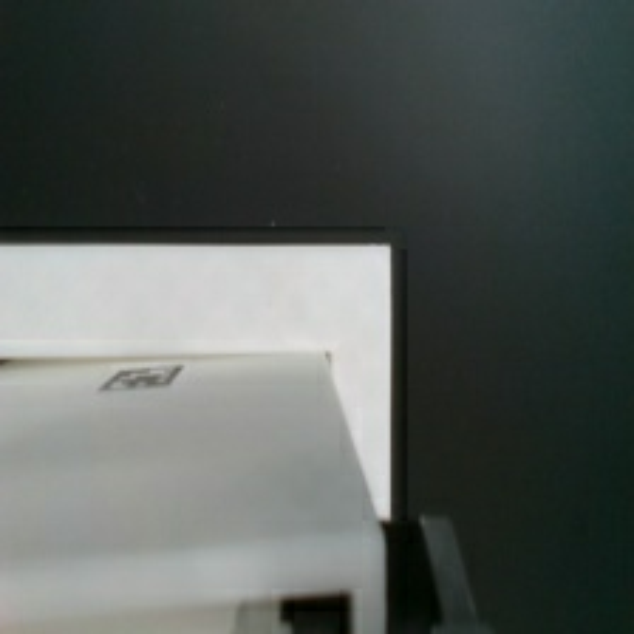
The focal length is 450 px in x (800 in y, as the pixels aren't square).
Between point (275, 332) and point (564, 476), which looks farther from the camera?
point (564, 476)

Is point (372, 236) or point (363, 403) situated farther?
point (372, 236)

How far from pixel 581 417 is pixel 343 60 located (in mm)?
129

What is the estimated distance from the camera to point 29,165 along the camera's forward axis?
0.167 meters

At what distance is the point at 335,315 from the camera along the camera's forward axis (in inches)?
5.83

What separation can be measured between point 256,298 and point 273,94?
52 millimetres

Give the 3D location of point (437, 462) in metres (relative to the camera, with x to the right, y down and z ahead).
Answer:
(0.048, 0.035, 0.185)

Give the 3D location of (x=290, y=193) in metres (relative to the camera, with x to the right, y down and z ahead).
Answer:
(-0.012, -0.026, 0.175)

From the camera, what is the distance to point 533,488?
7.43 inches

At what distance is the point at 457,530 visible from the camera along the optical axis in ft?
0.615

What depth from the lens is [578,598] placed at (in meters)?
0.193

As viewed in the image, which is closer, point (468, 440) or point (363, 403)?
point (363, 403)

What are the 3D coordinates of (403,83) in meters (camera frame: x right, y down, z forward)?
(0.032, -0.051, 0.176)

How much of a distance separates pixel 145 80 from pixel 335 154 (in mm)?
73

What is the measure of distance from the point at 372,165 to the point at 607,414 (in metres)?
0.116

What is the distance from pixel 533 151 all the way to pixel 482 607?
10.8 centimetres

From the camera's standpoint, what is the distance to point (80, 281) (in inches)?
5.58

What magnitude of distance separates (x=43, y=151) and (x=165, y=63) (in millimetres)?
49

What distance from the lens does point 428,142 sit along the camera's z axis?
17.8cm

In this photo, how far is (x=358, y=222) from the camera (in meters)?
0.178

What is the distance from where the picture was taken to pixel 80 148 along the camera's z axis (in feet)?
0.552
